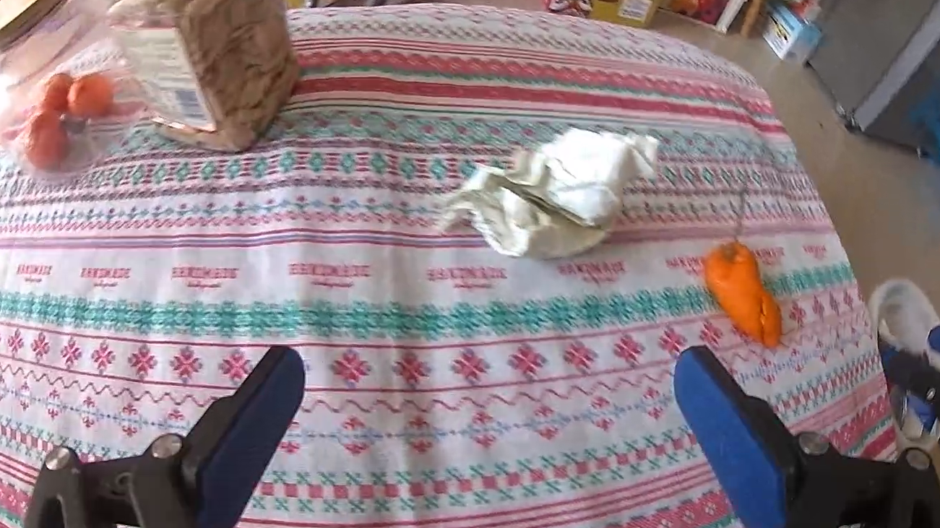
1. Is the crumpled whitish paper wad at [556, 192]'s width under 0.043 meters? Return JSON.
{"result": false}
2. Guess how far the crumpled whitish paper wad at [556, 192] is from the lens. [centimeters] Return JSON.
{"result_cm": 21}
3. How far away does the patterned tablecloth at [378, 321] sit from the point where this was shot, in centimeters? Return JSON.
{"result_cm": 20}
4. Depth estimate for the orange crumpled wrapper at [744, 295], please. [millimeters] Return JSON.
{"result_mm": 228}
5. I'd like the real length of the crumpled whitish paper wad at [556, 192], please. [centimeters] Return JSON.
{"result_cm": 9}
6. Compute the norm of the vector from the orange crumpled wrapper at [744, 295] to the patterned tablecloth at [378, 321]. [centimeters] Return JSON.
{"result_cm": 20}
